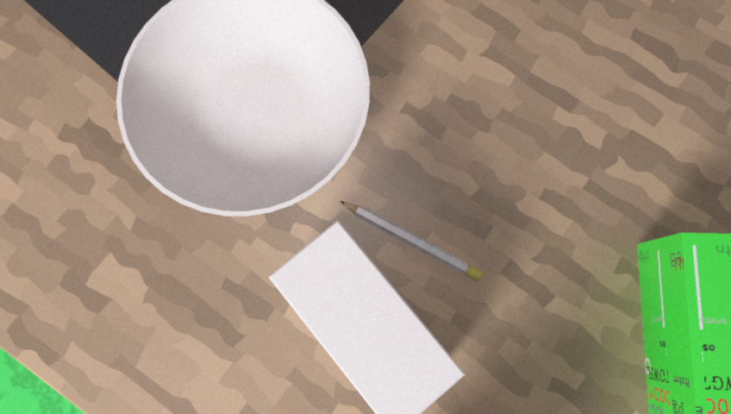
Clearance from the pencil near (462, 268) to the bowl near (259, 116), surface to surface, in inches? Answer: 1.0
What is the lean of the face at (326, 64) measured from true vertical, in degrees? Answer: 54
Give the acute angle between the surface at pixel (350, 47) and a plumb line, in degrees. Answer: 29
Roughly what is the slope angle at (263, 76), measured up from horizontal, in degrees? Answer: 0
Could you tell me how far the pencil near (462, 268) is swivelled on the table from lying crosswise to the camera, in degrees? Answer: 29
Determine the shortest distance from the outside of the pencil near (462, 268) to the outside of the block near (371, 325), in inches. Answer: 0.6
